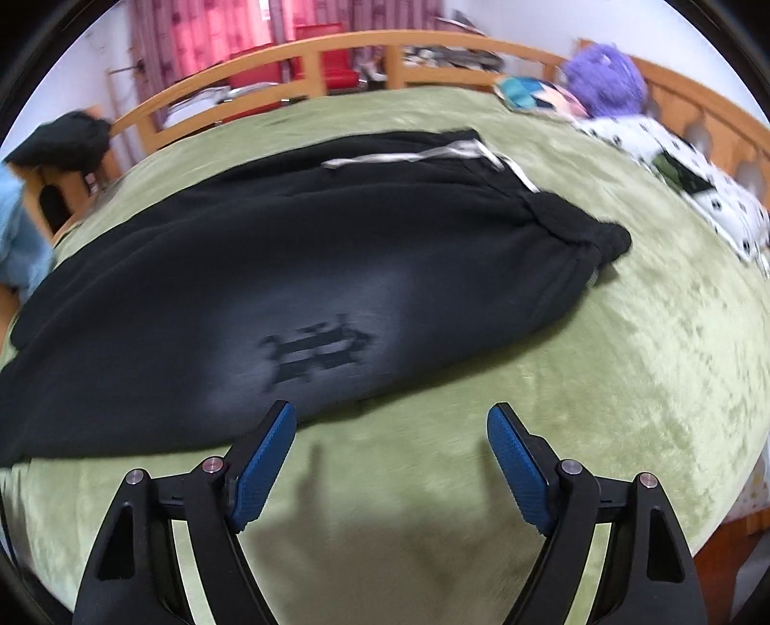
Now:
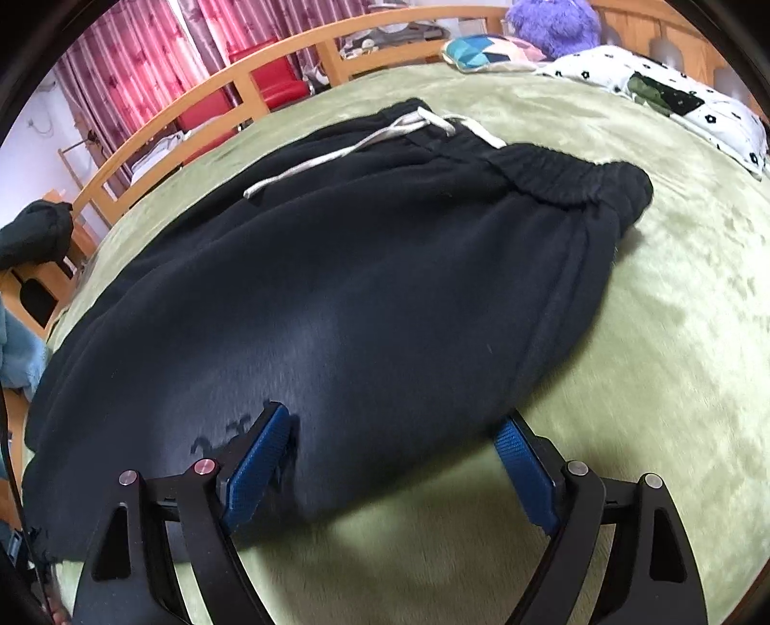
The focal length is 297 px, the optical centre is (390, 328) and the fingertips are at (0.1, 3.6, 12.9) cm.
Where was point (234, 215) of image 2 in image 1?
[308, 179]
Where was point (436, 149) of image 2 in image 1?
[486, 179]
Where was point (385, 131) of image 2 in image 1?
[447, 151]
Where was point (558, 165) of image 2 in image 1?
[570, 214]
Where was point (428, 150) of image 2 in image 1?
[480, 177]
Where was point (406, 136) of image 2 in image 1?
[463, 161]
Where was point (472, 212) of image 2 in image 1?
[503, 230]
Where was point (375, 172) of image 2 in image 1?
[437, 182]
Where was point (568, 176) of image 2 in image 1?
[575, 223]
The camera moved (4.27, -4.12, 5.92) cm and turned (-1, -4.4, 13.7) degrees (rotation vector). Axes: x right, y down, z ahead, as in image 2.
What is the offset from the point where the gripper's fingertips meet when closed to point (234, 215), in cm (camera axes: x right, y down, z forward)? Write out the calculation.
Same point in image 1: (308, 179)
Lens distortion: too large to triangulate
Depth ≈ 23.1 cm
Right of the camera ≈ -14.3 cm
Down from the camera ≈ -10.4 cm
Offset = (right, down, depth) - fingertips = (-14.3, -10.4, 23.1) - (0.1, 3.6, 12.9) = (-14.4, -14.0, 10.2) cm
Would the fingertips close on that exact spot? no
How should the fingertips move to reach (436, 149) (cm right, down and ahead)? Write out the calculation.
Same point in image 1: (486, 179)
Lens distortion: too large to triangulate
Depth ≈ 20.8 cm
Right of the camera ≈ 3.8 cm
Down from the camera ≈ -14.6 cm
Offset = (right, down, depth) - fingertips = (3.8, -14.6, 20.8) - (0.1, 3.6, 12.9) = (3.7, -18.2, 7.9) cm
Would the fingertips close on that exact spot? no
